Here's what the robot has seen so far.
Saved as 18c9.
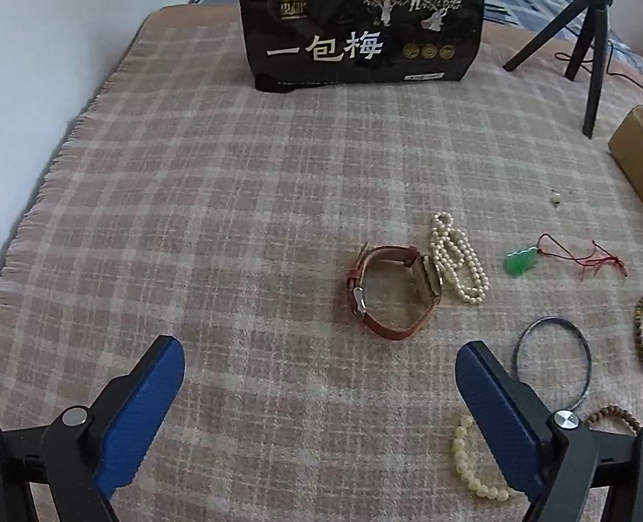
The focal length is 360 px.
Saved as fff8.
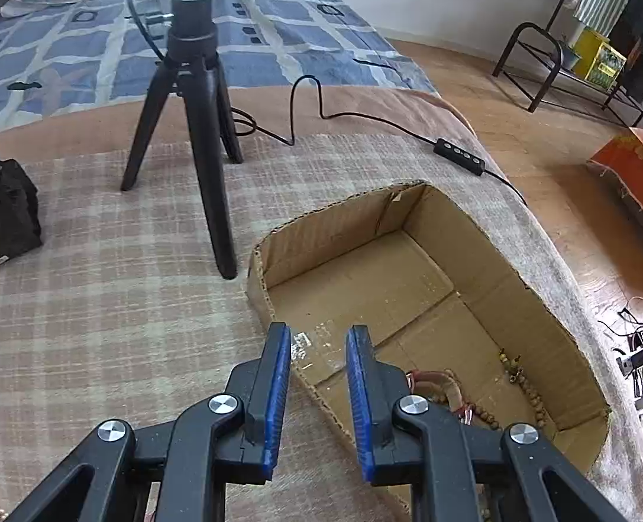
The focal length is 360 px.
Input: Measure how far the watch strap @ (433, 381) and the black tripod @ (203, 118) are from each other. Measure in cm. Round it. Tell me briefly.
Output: About 23 centimetres apart.
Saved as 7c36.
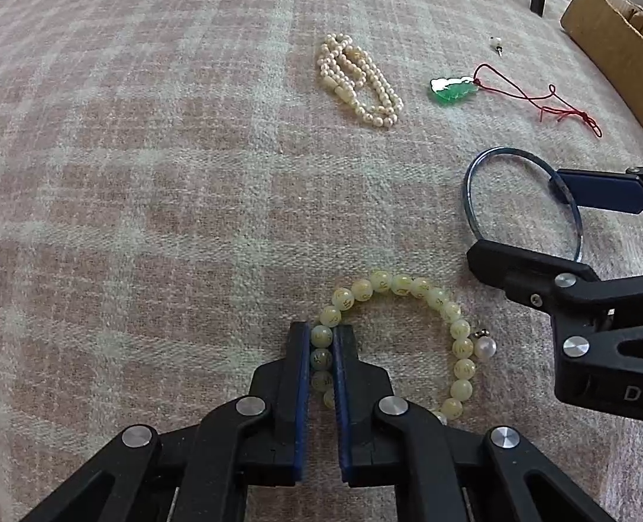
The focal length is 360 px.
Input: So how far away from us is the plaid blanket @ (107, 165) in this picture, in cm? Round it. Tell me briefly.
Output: Looks like 13 centimetres.
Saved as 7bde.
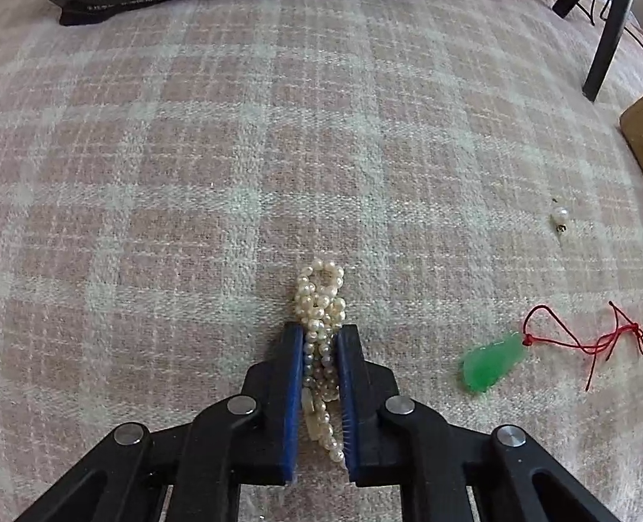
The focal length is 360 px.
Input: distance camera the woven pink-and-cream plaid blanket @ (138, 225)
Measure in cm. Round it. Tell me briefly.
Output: About 12 centimetres from the camera.
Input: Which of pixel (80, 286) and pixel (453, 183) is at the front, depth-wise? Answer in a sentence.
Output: Pixel (80, 286) is nearer.
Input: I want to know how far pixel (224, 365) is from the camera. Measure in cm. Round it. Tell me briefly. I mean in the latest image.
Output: Somewhere near 11 centimetres.
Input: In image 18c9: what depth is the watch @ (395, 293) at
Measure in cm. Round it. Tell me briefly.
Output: 23 centimetres from the camera.
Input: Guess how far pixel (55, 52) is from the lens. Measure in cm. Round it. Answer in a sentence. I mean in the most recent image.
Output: It's 13 centimetres away.
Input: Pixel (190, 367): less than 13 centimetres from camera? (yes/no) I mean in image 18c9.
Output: No
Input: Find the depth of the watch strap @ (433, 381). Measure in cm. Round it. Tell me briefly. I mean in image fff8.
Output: Maybe 24 centimetres.
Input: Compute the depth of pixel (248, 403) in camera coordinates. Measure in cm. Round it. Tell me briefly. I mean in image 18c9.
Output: 20 centimetres or so.
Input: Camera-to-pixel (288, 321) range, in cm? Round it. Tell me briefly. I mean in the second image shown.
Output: Close to 25 centimetres.
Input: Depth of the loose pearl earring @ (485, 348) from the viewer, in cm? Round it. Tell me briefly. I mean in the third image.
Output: 12 centimetres from the camera.
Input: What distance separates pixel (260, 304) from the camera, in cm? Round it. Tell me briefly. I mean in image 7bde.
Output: Roughly 12 centimetres.
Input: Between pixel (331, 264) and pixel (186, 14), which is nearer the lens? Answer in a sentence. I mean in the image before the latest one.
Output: Pixel (331, 264) is closer.
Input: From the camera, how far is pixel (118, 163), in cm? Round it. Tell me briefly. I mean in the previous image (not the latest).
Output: Looks like 14 centimetres.
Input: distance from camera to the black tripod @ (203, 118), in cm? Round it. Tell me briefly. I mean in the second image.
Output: Maybe 21 centimetres.
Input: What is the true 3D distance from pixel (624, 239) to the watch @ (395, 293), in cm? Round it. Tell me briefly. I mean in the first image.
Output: Approximately 24 centimetres.
